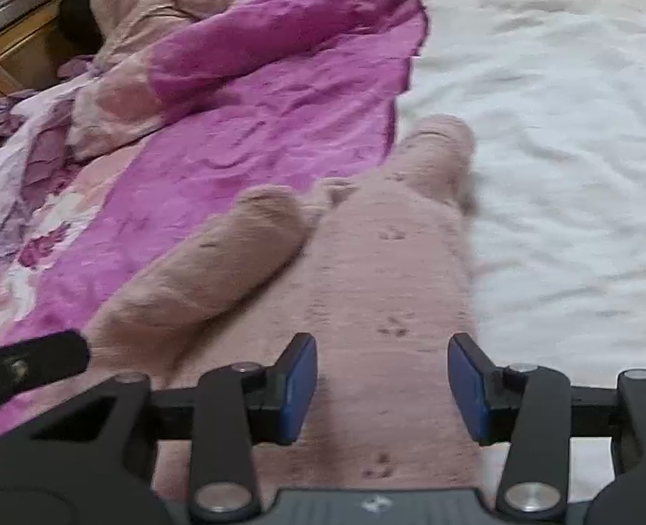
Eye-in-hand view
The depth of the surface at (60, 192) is 0.774 metres.
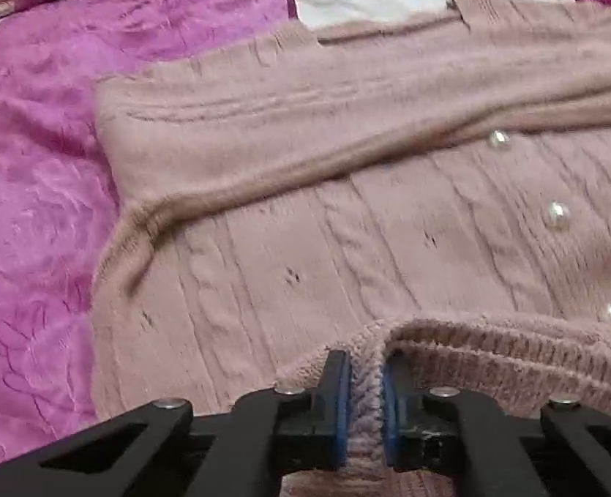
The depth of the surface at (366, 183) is 0.296 metres.
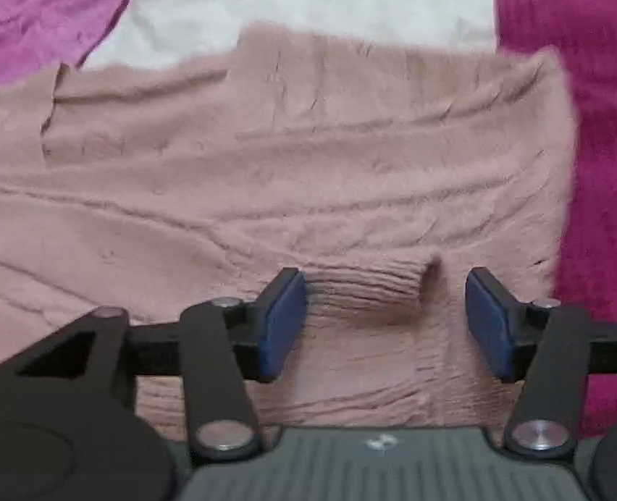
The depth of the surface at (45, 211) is 0.231 metres.
